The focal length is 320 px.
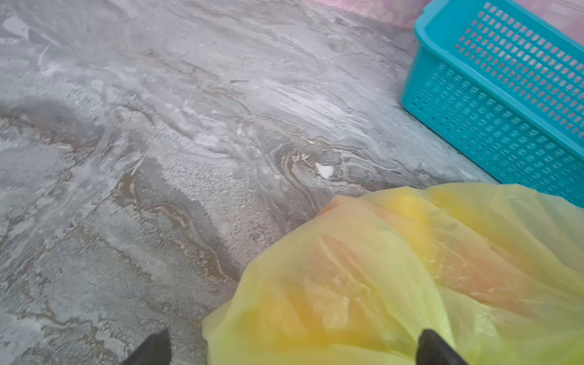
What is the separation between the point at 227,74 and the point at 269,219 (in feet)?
0.600

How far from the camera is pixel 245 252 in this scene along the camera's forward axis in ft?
0.942

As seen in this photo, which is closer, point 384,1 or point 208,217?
point 208,217

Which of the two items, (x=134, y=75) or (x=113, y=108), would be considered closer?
(x=113, y=108)

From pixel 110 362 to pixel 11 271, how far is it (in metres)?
0.094

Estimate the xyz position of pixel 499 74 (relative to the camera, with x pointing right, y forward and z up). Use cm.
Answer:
(34.3, 52.3, 16.8)

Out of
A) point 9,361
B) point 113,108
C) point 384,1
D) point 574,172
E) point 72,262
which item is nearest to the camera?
point 9,361

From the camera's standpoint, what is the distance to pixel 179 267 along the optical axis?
0.266 m

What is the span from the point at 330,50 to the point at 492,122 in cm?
23.2

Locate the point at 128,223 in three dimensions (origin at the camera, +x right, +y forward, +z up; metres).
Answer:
(-0.135, 0.271, -0.031)

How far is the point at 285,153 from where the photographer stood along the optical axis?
0.351 m

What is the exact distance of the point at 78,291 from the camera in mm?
239

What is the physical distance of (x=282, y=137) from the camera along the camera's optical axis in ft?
1.186

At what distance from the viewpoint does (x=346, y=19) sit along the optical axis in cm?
52.2

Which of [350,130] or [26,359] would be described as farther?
[350,130]

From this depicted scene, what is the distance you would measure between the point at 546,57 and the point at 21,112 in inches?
26.52

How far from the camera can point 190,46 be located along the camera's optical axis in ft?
1.283

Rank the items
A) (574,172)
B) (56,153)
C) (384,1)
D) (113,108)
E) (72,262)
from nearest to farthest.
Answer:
(72,262), (56,153), (113,108), (574,172), (384,1)

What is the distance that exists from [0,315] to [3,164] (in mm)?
114

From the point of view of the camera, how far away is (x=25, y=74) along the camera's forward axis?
311 millimetres

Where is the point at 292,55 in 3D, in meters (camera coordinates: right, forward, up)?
(0.001, 0.437, 0.164)

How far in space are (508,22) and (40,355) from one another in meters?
0.659

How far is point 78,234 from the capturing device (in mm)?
257
